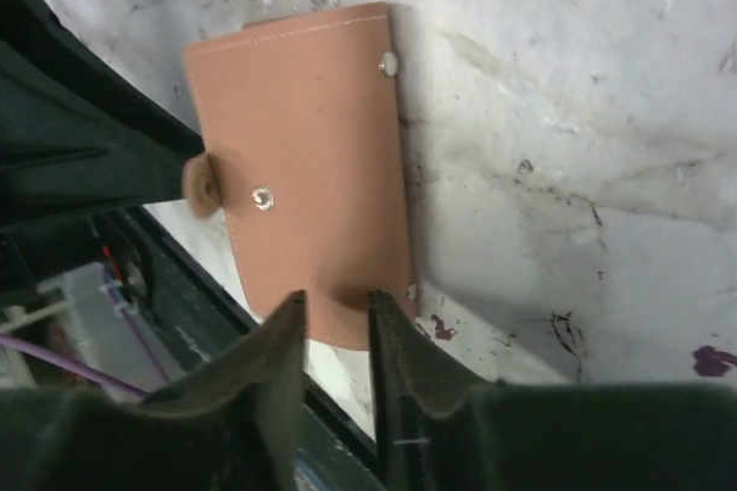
| side offset from the jaws to the small purple stain located at (713, 363) (mm; count right as positive) | 85 |
| forward end effector travel left to the tan card holder located at (292, 93) (mm) | 38 |
| the small purple stain located at (713, 363) depth (mm) | 106 |
